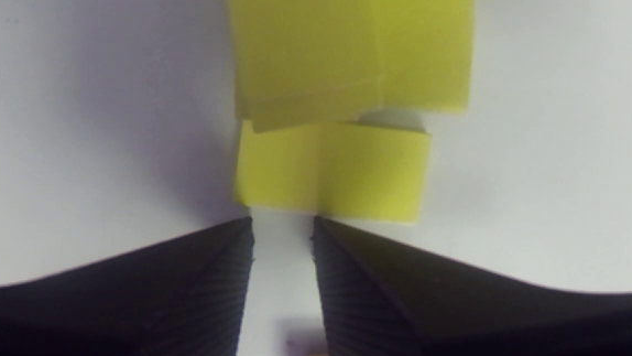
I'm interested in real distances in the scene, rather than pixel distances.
Q: Measure the spot at pixel [363, 126] to the spot at pixel [469, 165], straight line.
A: 2.9 centimeters
Q: Is the spot at pixel [118, 228] more than 7 centimeters from where the picture was taken?
A: Yes
Q: Hey, which is nearer the camera, the spot at pixel [392, 316] or the spot at pixel [363, 126]?
A: The spot at pixel [392, 316]
Q: what depth is the spot at pixel [233, 21] at
A: 6.9 centimeters
